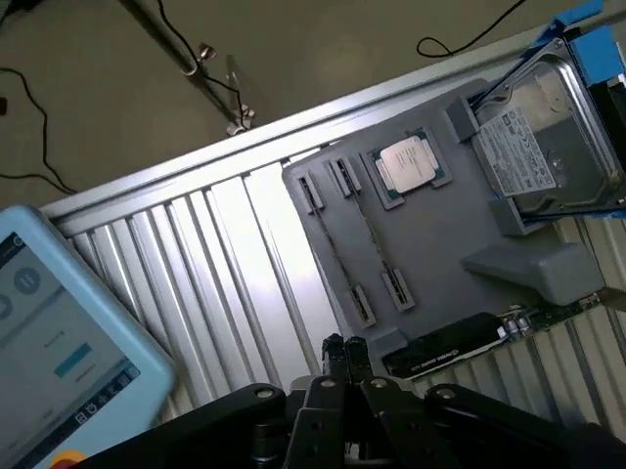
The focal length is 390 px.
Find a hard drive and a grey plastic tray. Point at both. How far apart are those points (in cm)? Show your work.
Hard drive: at (542, 144), depth: about 24.5 cm
Grey plastic tray: at (433, 227), depth: about 34.5 cm
Offset across the image: about 6.4 cm
Depth offset = 34.5 - 24.5 = 10.0 cm
Distance = sqrt(offset across the image^2 + depth offset^2) = sqrt(6.4^2 + 10.0^2) = 11.9 cm
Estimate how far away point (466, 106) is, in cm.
30.9
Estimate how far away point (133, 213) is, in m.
0.361
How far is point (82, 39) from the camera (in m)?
1.229
